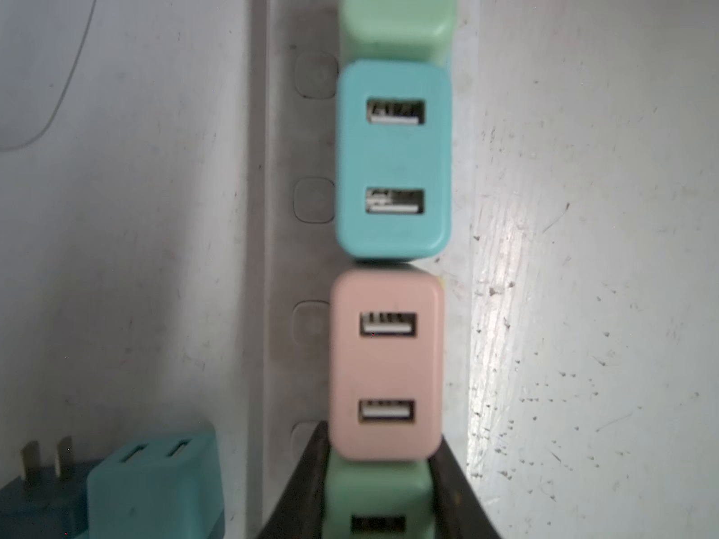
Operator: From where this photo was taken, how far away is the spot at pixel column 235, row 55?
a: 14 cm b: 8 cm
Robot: a
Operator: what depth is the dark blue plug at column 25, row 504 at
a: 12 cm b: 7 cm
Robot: a
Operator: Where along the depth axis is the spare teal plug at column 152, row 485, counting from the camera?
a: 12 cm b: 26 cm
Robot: a
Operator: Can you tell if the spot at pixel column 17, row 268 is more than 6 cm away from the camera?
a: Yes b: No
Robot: a
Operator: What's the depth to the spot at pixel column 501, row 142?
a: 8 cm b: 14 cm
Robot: b
